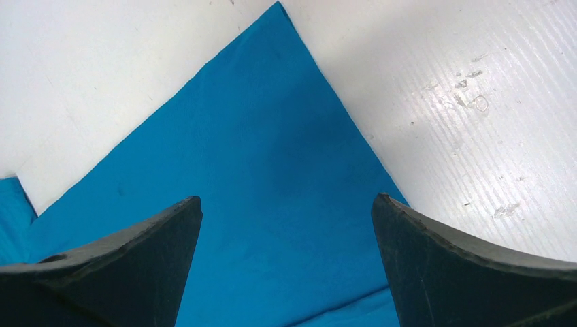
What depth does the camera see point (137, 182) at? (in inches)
I'd say 12.0 inches.
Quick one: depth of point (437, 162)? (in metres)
Approximately 0.213 metres.
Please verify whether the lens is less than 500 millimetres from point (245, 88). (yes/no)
Yes
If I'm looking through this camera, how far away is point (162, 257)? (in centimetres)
That's 10.4 centimetres.
